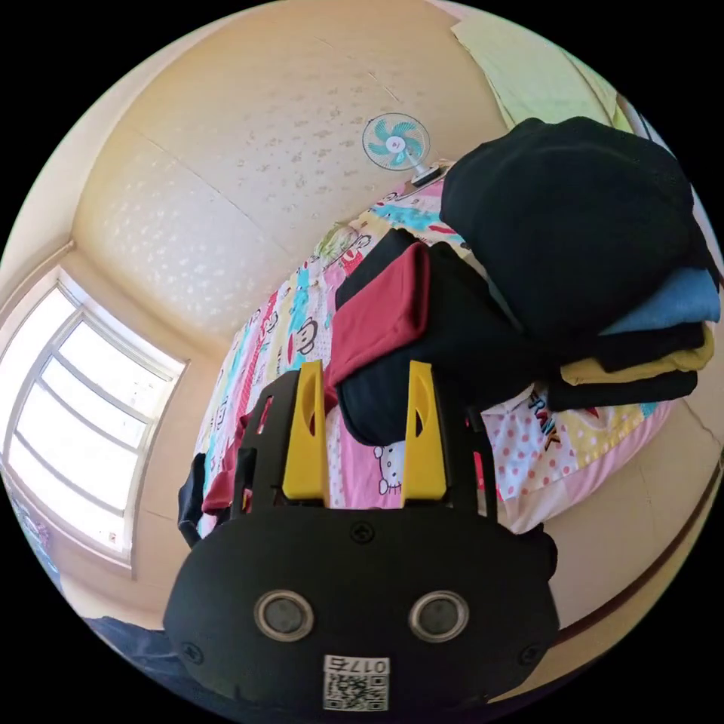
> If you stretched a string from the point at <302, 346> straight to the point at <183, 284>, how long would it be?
About 1.81 m.
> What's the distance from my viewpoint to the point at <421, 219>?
About 0.82 m.
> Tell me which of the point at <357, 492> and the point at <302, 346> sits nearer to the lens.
The point at <357, 492>.
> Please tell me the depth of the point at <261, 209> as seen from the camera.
About 1.29 m.
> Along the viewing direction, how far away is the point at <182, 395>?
About 1.63 m.
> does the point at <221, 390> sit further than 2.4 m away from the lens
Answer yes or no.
No.
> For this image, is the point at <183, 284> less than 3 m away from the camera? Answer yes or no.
Yes.
